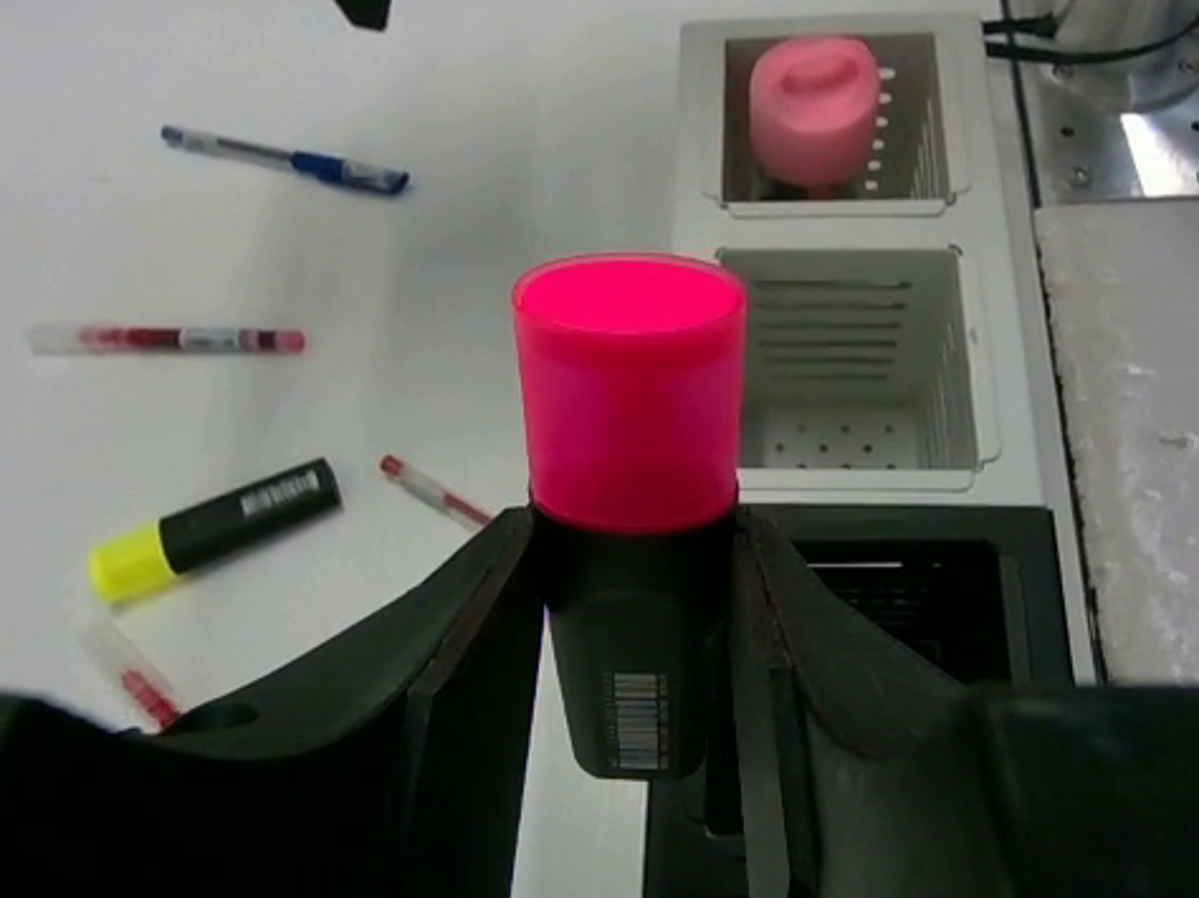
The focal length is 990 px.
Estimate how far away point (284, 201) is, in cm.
51.1
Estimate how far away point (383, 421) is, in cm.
44.7
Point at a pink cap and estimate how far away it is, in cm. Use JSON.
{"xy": [628, 337], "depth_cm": 11.1}
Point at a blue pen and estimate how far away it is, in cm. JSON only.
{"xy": [325, 168], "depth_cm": 50.9}
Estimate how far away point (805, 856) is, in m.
0.072
